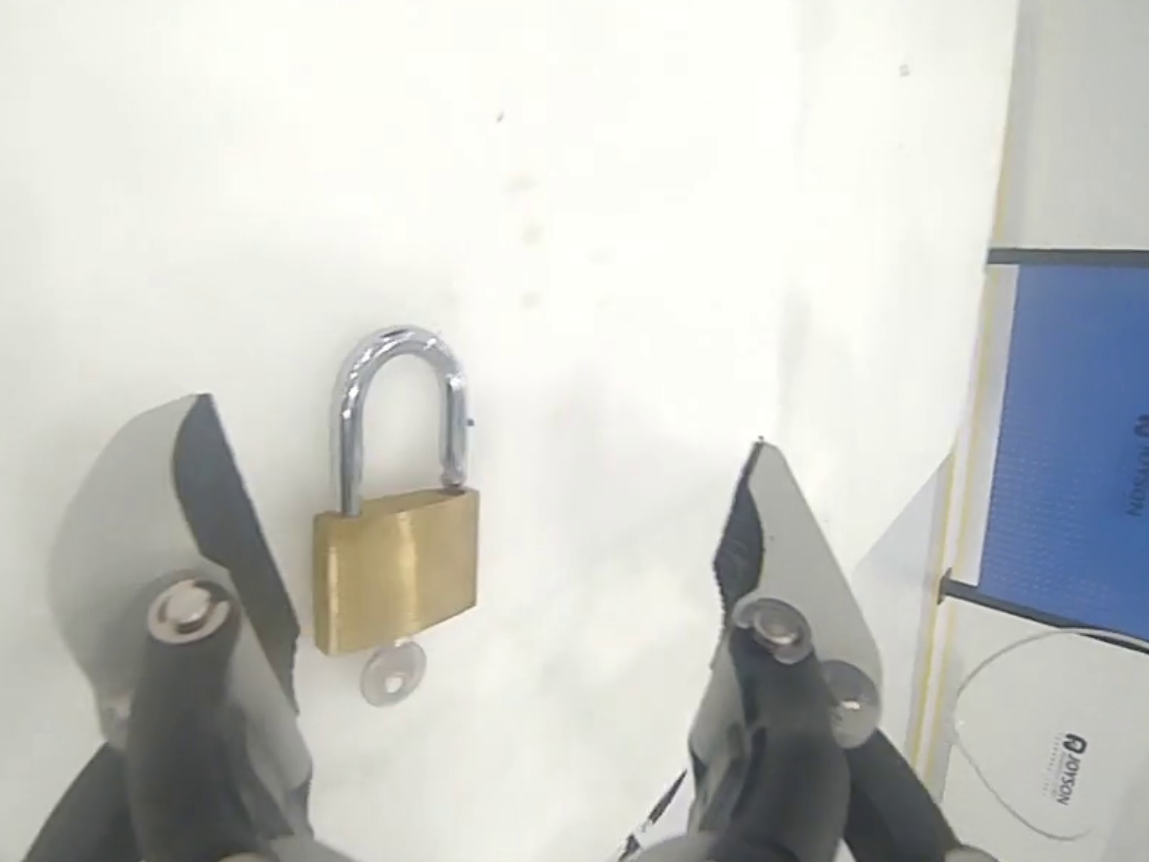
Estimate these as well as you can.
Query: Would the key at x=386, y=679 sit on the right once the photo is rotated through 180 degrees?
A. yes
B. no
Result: A. yes
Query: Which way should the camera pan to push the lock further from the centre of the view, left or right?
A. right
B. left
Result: A. right
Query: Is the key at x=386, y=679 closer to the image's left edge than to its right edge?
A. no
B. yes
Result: B. yes
